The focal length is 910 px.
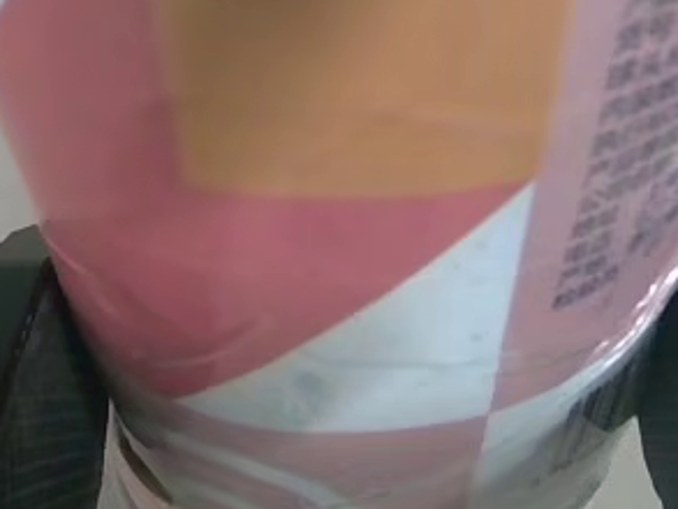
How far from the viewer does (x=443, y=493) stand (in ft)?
0.242

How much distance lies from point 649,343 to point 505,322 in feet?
0.074

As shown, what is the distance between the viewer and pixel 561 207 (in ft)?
0.179

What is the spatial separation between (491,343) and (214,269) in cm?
1.9

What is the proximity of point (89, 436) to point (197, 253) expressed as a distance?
31 mm

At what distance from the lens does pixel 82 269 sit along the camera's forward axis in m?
0.064

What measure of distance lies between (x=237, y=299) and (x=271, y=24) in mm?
18

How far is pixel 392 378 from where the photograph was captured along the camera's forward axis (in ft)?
0.201

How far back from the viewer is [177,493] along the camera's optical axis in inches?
3.20

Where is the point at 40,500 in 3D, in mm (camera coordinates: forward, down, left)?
(67, 18, 22)

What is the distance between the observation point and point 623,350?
0.232 ft

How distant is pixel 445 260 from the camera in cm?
5.5

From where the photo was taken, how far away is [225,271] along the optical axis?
56 millimetres

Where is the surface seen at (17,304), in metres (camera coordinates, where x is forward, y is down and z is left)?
(0.068, 0.004, 0.025)

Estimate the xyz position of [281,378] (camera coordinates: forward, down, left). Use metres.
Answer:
(0.062, 0.008, 0.004)

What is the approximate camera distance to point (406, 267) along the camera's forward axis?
5.5 centimetres
